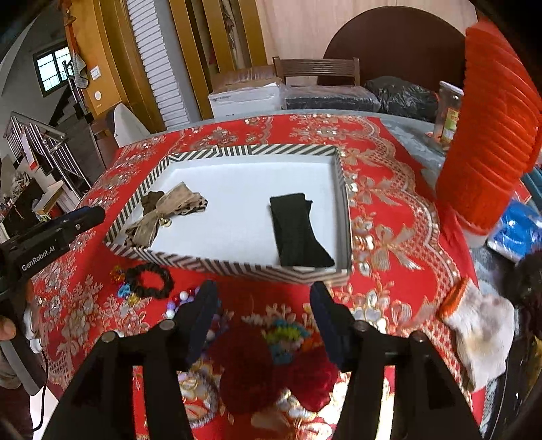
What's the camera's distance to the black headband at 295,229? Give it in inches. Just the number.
8.1

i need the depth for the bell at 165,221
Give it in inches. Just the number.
11.2

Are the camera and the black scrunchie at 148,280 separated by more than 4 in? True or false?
true

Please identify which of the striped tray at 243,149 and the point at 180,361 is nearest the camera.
point at 180,361

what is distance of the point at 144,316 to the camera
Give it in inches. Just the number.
7.9

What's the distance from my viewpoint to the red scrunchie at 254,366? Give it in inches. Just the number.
5.5

